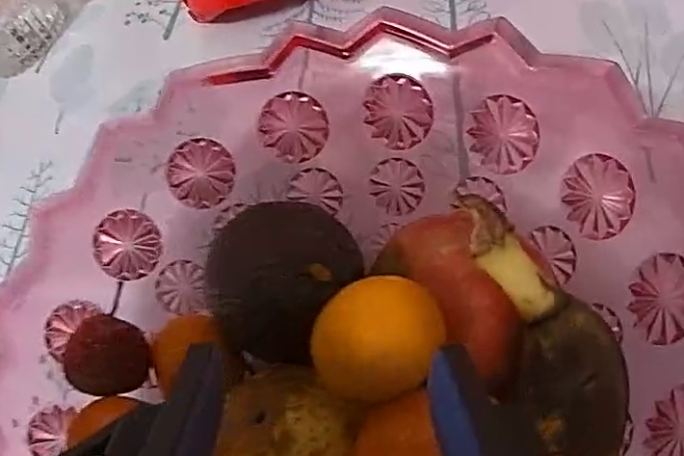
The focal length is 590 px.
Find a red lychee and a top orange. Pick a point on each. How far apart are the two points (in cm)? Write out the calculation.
Red lychee: pixel (104, 354), depth ≈ 19.4 cm
Top orange: pixel (377, 337), depth ≈ 14.2 cm
Offset across the image ≈ 9.3 cm
Depth offset = 19.4 - 14.2 = 5.2 cm
Straight-line distance = √(offset across the image² + depth offset²) = √(9.3² + 5.2²) = 10.7 cm
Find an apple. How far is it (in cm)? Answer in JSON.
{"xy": [459, 275], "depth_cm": 16.7}
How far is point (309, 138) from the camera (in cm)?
24.0
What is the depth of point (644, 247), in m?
0.17
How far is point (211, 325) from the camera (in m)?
0.20
